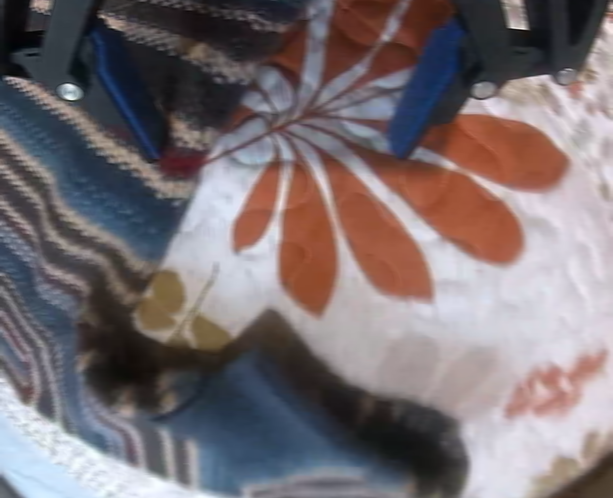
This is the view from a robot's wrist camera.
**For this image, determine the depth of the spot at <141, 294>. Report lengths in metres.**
0.156

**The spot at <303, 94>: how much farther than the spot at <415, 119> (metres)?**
0.026

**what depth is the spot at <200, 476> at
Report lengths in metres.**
0.196

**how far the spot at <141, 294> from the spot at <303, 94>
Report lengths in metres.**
0.125

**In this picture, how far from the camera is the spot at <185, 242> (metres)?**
0.147

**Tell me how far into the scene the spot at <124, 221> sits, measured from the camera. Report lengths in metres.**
0.130

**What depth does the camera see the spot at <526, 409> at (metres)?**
0.166

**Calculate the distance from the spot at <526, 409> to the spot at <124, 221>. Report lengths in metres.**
0.260

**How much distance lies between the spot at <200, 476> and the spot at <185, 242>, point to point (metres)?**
0.181

